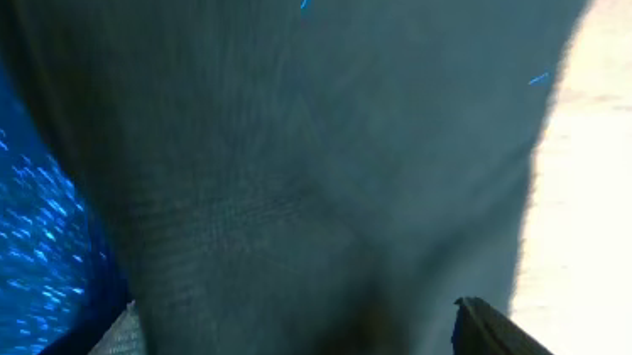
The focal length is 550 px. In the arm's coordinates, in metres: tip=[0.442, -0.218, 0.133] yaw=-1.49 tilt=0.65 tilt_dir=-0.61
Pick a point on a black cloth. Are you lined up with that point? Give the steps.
Black cloth: at (291, 141)
Going straight down, the gripper lands at: (160, 225)
Offset right in the image: about 0.054 m
Offset up in the image: about 0.031 m
Image right, in the arm's axes = (cos(yaw), sin(yaw)) = (cos(-1.49), sin(-1.49)) = (0.081, -0.997)
Image up, in the arm's axes = (-sin(yaw), cos(yaw)) = (0.997, 0.081)
Move = offset right * image right + offset up * image up = 0.054 * (0.081, -0.997) + 0.031 * (0.997, 0.081) = (0.035, -0.051) m
Target = tip + move = (0.442, -0.218) + (0.035, -0.051) = (0.477, -0.269) m
Length of the move = sqrt(0.035^2 + (-0.051)^2) = 0.062 m
Lined up (within 0.02 m)? 0.062 >= 0.02, so no
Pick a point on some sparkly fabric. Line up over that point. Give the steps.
Sparkly fabric: at (14, 259)
Going straight down, the gripper lands at: (160, 225)
Offset right in the image: about -0.048 m
Offset up in the image: about -0.008 m
Image right, in the arm's axes = (cos(yaw), sin(yaw)) = (cos(-1.49), sin(-1.49)) = (0.081, -0.997)
Image up, in the arm's axes = (-sin(yaw), cos(yaw)) = (0.997, 0.081)
Move = offset right * image right + offset up * image up = -0.048 * (0.081, -0.997) + (-0.008) * (0.997, 0.081) = (-0.012, 0.047) m
Target = tip + move = (0.442, -0.218) + (-0.012, 0.047) = (0.430, -0.171) m
Length of the move = sqrt((-0.012)^2 + 0.047^2) = 0.049 m
Lined up before the move (within 0.02 m)? 0.049 >= 0.02, so no
